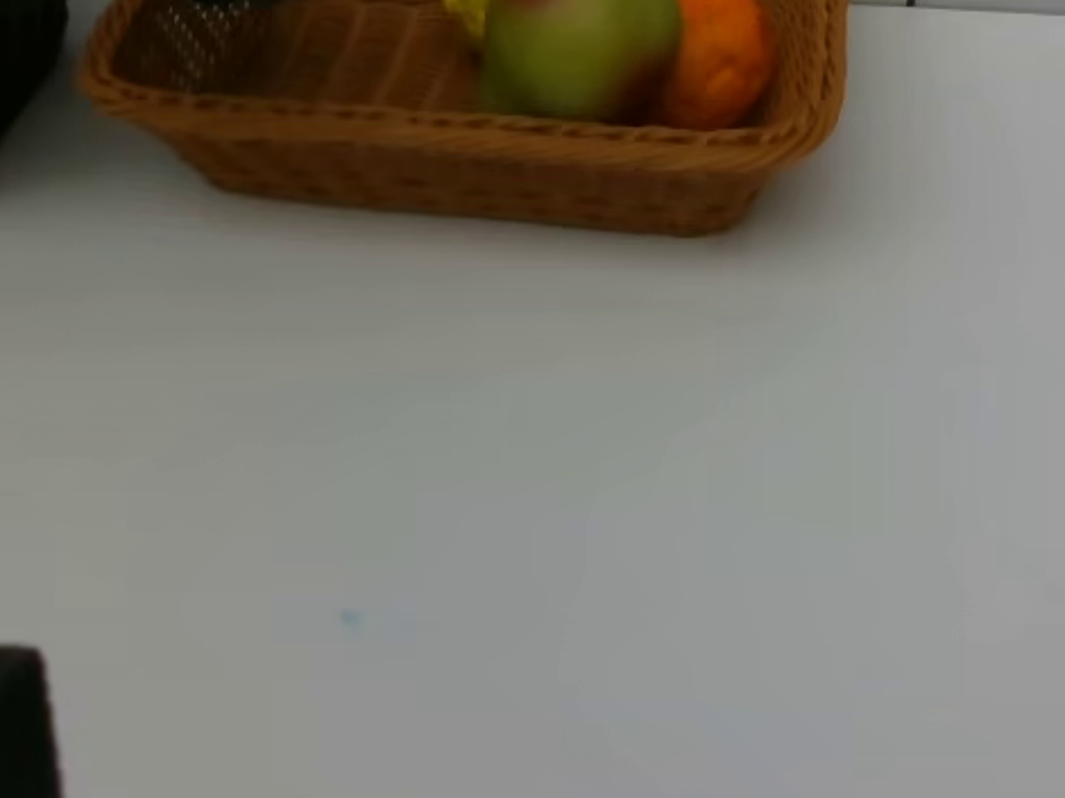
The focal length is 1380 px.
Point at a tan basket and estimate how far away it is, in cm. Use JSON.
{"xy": [268, 71], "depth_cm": 64.7}
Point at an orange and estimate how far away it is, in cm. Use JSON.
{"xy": [721, 75], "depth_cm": 56.4}
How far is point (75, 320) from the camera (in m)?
0.545
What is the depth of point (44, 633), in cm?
44.7
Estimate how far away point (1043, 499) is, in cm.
47.9
